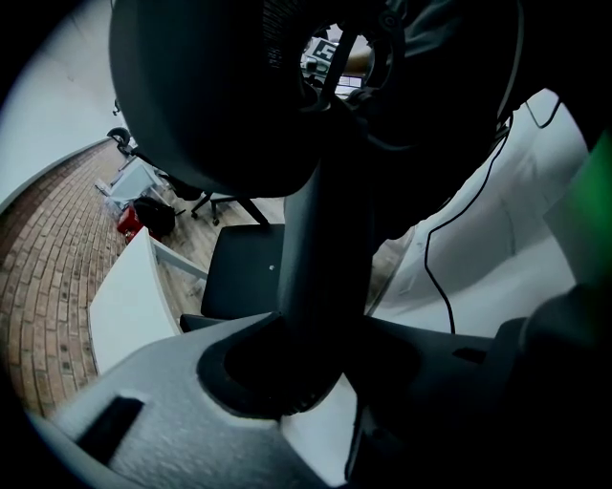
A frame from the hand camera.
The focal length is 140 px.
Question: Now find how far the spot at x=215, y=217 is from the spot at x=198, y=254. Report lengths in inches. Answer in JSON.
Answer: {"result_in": 16.9}

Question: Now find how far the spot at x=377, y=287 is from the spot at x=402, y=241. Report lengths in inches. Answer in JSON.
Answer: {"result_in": 20.2}

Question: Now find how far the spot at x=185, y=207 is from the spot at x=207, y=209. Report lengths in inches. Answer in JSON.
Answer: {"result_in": 17.1}

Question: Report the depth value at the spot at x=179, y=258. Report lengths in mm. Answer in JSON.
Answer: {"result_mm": 607}

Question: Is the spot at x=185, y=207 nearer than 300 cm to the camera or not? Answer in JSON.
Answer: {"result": true}

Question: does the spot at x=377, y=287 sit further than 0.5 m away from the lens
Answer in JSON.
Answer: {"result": true}

